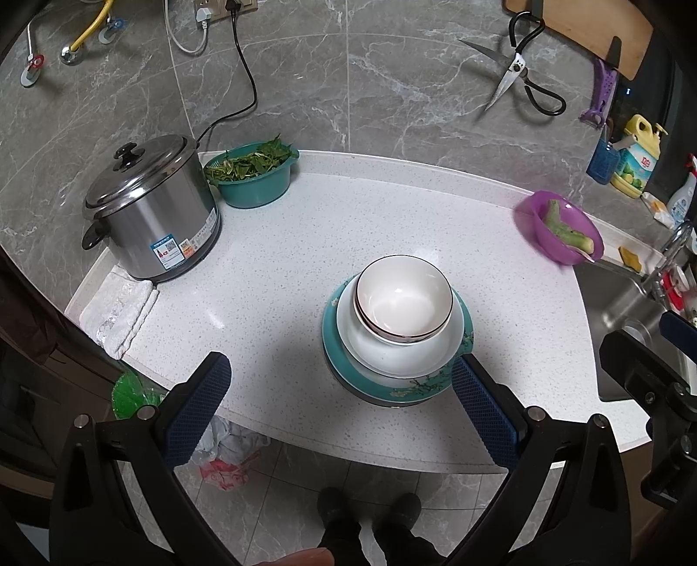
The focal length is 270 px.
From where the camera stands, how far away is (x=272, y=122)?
56.2cm

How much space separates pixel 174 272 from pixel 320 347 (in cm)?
30.3

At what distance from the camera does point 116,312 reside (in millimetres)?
372

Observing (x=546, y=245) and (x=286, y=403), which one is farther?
(x=546, y=245)

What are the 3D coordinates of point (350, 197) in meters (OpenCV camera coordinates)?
(0.021, -0.181, 0.580)

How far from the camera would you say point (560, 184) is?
0.464 metres

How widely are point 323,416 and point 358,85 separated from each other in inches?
23.49

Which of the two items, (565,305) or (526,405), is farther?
(565,305)

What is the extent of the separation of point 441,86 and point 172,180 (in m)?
0.522

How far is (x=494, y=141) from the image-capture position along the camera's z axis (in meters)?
0.460

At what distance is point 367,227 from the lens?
1.700ft

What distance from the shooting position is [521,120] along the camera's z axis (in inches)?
15.58

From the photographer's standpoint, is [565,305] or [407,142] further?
[407,142]

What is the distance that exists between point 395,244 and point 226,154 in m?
0.467

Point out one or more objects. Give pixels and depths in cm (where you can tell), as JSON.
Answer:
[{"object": "rice cooker", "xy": [150, 208], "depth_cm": 33.0}, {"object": "counter", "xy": [392, 208], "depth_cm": 55.3}, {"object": "white dark-rimmed bowl", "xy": [403, 301], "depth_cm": 34.3}, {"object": "purple plastic bowl", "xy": [561, 235]}]

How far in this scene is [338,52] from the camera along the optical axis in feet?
1.302

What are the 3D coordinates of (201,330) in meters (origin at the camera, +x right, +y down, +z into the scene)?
(-0.225, 0.084, 0.385)

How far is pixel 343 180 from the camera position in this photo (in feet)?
2.036
